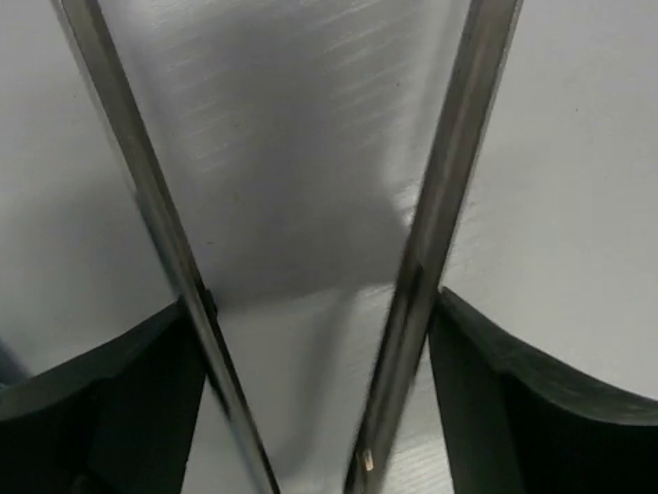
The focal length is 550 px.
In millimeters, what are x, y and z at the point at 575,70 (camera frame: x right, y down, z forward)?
(65, -47, 143)

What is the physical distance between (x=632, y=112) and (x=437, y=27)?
6.4 cm

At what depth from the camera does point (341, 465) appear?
0.605ft

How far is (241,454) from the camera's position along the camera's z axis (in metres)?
0.175

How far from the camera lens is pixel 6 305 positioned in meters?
0.142

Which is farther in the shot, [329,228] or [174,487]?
[329,228]

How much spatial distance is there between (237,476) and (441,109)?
129mm

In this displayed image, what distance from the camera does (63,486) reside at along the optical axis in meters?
0.072

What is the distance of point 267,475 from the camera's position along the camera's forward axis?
0.181 meters

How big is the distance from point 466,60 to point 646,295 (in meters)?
0.103

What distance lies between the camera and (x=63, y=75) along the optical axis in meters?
0.122

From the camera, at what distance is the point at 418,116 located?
14.1cm

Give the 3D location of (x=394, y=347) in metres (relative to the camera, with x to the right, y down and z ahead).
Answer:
(0.020, 0.030, 0.169)

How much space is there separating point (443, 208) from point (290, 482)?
10.4 cm

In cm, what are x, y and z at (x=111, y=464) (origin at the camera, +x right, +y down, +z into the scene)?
(-3.4, 3.4, 8.6)

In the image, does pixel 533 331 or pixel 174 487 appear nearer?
pixel 174 487

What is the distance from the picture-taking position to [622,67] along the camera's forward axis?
0.474 feet

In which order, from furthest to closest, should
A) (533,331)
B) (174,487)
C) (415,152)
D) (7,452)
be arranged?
(533,331), (415,152), (174,487), (7,452)

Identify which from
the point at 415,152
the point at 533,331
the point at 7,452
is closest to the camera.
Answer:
the point at 7,452

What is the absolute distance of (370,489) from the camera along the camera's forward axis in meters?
0.191

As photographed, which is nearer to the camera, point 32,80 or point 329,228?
point 32,80

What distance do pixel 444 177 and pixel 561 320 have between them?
0.219ft
